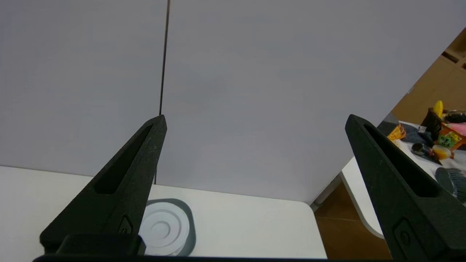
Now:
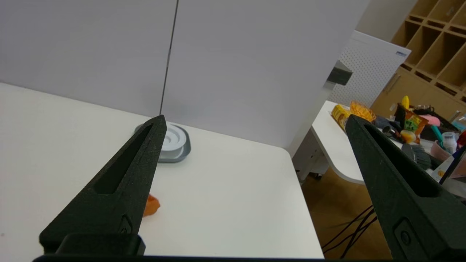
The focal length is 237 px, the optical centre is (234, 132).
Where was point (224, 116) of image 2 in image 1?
[234, 178]
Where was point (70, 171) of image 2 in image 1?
out of view
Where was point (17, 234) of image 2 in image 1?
out of view
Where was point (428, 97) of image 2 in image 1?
[452, 81]
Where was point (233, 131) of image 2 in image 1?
[246, 190]
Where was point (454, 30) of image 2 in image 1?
out of view
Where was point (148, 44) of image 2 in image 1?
[132, 116]
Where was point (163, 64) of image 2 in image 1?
hidden
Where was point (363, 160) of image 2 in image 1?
on the gripper
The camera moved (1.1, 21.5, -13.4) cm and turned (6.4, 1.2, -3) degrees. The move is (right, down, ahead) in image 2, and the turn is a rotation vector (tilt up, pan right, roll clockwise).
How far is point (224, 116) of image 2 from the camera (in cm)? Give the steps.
In image 1: (234, 178)
Lens distortion: small
Without the rotation = (234, 178) rotated by (-6.4, -1.2, 3) degrees = (226, 206)
Shift in y = 206 - 116 = 90 px
Pixels from centre = 206 - 132 = 74 px
Depth = (focal length * move down - pixels from centre * move ahead) / shift = (237 * 21.5 - 74 * (-13.4)) / 90 = (5095.5 - (-991.6)) / 90 = 6087.1 / 90 = 67.6 cm
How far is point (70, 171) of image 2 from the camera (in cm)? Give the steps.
In image 1: out of view, so can't triangulate
Depth: about 45.0 cm
